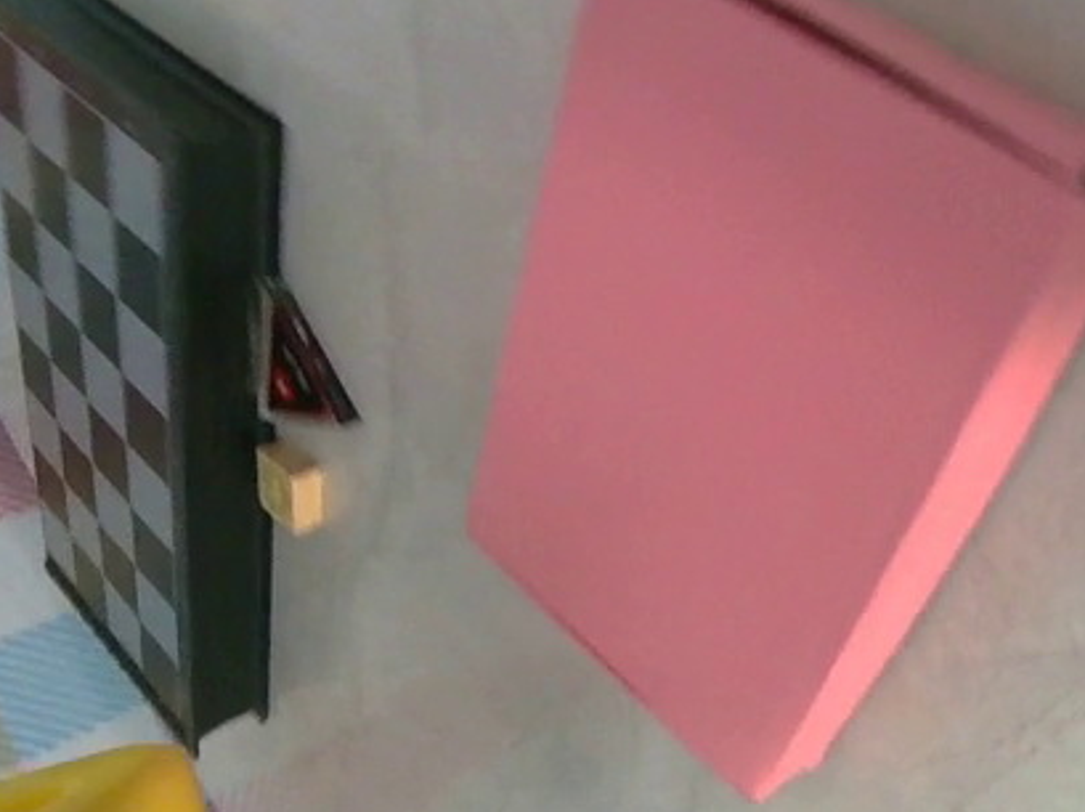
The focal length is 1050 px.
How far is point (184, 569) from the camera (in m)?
0.49
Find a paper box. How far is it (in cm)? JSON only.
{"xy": [767, 322], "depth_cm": 23.5}
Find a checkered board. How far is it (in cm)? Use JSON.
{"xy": [131, 348], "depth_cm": 45.2}
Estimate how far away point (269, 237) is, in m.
0.42
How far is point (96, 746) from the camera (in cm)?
73.1
